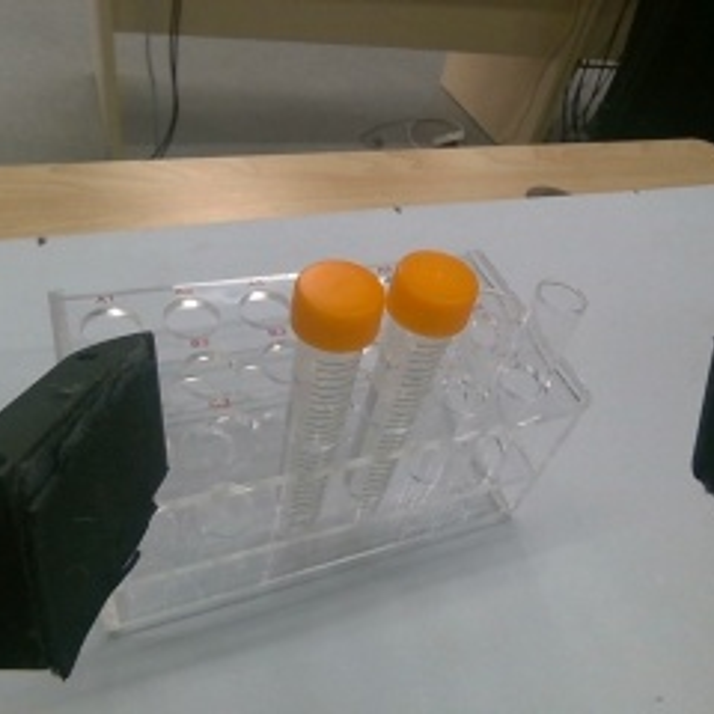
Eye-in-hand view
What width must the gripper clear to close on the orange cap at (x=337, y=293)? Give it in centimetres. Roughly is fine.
Roughly 2 centimeters
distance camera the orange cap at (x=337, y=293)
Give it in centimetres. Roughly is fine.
Roughly 14 centimeters
